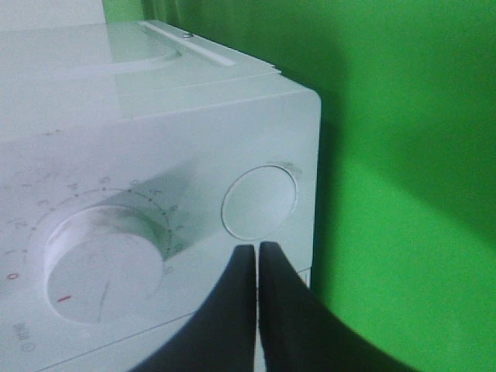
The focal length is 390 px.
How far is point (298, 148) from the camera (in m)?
0.156
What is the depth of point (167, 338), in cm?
16.9
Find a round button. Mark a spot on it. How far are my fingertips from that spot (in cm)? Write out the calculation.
Where the fingertips would meet: at (249, 272), depth ≈ 12.0 cm
Round button: at (260, 198), depth ≈ 15.7 cm
Forward = object depth - fingertip depth = 15.7 - 12.0 = 3.7 cm
Right of the fingertips ≈ 0.5 cm
Down from the fingertips ≈ -2.1 cm
Distance = sqrt(forward^2 + right^2 + down^2) = sqrt(3.7^2 + 0.5^2 + (-2.1)^2) = 4.3 cm
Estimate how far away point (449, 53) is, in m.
0.116
